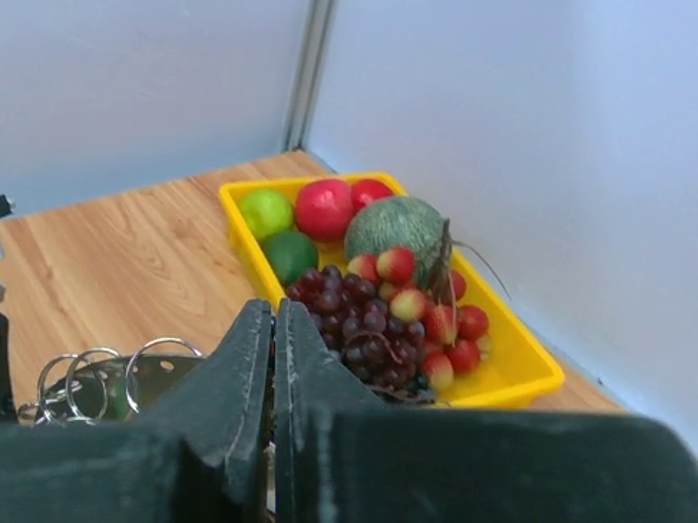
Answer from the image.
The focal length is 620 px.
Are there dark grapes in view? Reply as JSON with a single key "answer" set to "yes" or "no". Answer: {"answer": "yes"}
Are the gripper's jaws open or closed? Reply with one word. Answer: Closed
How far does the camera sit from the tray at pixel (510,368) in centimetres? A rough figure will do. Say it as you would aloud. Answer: sixty-seven centimetres
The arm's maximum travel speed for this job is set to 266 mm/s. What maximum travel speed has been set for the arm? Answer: The arm's maximum travel speed is set to 266 mm/s.
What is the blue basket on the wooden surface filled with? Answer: The basket is actually yellow, and it is filled with fruit.
